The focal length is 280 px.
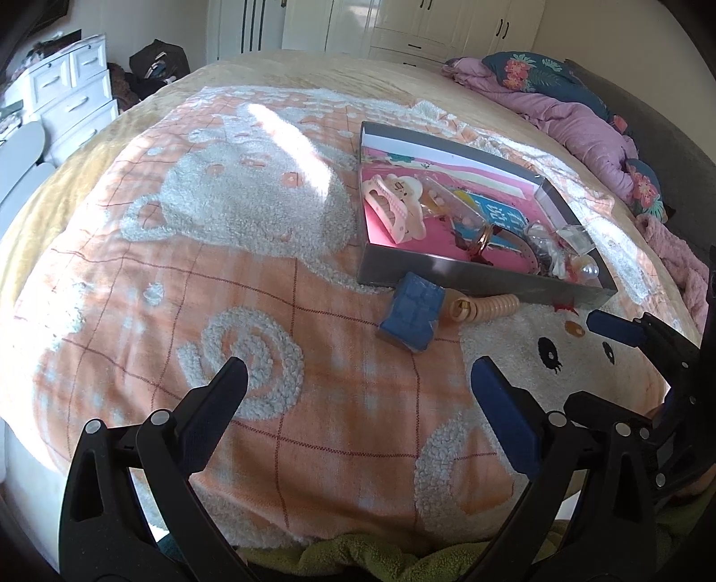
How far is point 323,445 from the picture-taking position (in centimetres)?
12.5

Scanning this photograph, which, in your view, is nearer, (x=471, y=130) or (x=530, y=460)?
(x=530, y=460)

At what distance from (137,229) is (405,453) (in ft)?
0.889

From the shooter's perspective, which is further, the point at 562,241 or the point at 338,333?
the point at 562,241

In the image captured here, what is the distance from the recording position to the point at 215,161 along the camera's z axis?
0.260m

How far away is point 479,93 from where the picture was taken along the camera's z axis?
1158mm

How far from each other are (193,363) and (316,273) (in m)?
0.103

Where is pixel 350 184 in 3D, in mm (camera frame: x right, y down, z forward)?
(-8, -104, 270)

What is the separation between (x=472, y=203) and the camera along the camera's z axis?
0.272 meters

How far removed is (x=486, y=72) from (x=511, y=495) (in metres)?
1.643

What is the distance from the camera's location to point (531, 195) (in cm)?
35.9

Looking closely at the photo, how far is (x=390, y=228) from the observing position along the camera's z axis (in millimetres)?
224

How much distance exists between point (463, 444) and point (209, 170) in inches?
13.19

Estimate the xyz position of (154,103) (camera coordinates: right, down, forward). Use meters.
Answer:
(-0.459, -0.411, 0.388)

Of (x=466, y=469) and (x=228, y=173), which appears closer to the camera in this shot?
(x=466, y=469)

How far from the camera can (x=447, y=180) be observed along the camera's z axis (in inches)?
12.02

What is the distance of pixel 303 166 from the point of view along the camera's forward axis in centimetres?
27.4
